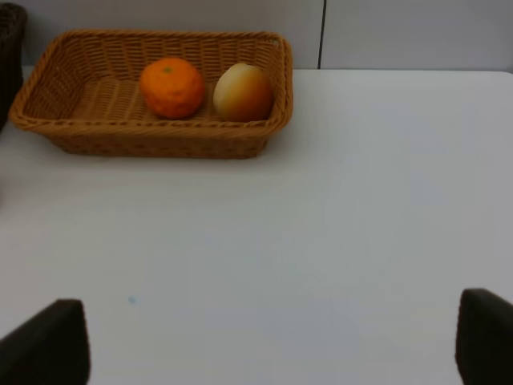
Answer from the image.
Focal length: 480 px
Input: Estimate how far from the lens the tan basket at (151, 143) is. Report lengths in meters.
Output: Close to 0.529 meters.
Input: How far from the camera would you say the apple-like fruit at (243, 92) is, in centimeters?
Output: 52.5 centimeters from the camera.
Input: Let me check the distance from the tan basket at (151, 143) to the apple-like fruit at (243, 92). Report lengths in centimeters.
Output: Best guess: 11.4 centimeters.
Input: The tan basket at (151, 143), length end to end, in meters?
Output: Around 0.301 meters long.
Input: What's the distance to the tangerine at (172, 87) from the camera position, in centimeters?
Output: Its depth is about 55.6 centimeters.
